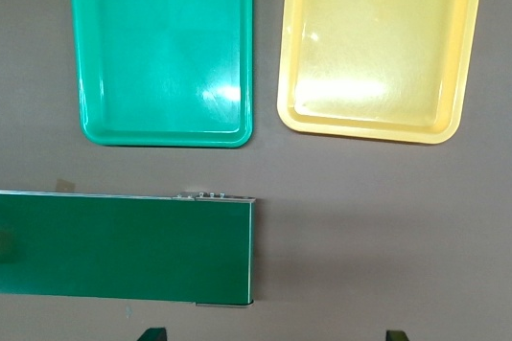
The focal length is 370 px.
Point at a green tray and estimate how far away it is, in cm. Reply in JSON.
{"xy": [164, 39], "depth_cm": 54.2}
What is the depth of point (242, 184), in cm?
57.5
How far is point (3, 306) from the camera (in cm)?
61.2
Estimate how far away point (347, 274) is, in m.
0.596
